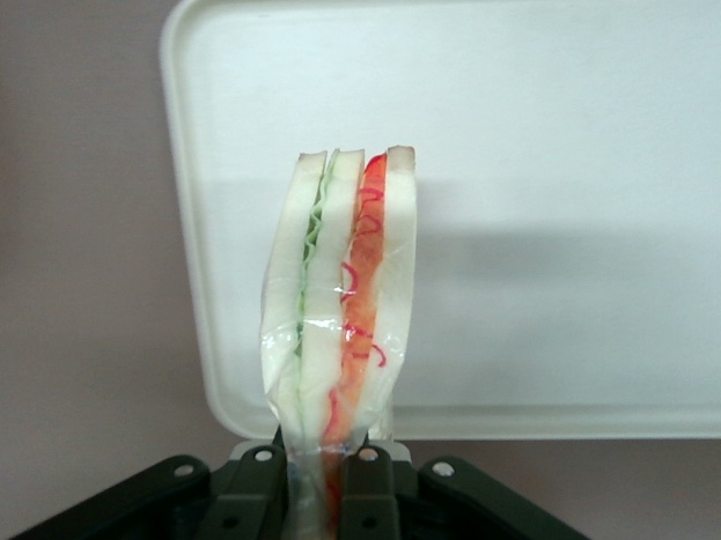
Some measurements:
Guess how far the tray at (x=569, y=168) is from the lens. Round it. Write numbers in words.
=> twenty-five centimetres
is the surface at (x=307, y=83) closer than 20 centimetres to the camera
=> no
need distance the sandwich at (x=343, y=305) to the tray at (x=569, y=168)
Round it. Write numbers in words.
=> eighteen centimetres
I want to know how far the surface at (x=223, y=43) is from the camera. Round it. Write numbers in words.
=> twenty-four centimetres
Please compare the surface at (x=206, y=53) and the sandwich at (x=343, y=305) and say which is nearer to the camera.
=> the sandwich at (x=343, y=305)
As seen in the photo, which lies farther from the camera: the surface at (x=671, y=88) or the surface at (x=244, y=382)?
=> the surface at (x=244, y=382)
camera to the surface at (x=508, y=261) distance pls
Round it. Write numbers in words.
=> twenty-seven centimetres
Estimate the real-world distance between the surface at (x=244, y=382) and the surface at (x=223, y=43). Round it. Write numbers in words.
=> twenty-one centimetres
